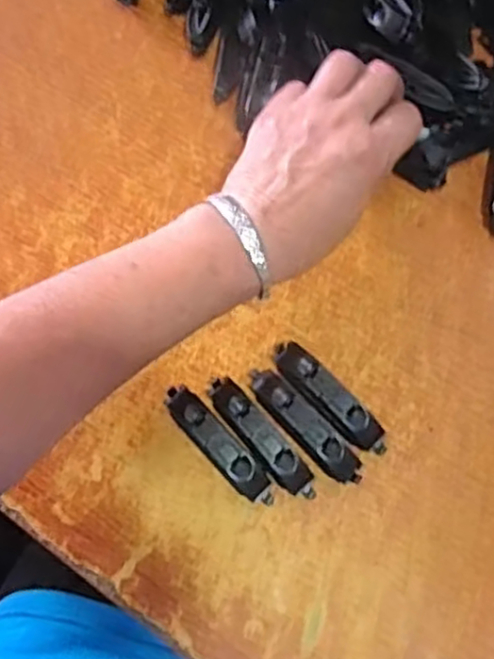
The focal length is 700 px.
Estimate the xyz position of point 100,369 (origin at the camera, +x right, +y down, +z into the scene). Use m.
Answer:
(-0.071, 0.019, 0.338)

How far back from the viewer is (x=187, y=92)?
18.37 inches

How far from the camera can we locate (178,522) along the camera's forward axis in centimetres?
39.4

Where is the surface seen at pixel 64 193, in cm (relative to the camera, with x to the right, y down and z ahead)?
(-11.7, -8.7, 44.2)

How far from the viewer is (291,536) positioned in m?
0.396

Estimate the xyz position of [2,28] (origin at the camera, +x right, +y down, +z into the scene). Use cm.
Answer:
(-16.8, -20.7, 47.0)

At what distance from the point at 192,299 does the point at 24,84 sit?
22.3cm

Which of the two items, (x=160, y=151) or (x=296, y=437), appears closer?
(x=296, y=437)

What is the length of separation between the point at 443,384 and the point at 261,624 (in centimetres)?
16.9

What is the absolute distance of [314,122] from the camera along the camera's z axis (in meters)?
0.372

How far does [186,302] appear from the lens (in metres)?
0.348

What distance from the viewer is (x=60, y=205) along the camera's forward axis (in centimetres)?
44.1

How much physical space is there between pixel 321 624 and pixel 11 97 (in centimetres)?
37.5

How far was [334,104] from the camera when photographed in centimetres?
37.8

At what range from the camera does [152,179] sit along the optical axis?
1.472 feet

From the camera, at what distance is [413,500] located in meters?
0.402

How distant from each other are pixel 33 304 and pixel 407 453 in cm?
22.3

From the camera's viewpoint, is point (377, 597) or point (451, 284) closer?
point (377, 597)

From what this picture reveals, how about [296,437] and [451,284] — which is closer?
[296,437]

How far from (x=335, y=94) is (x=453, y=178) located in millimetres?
112

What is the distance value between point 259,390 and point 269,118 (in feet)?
0.505
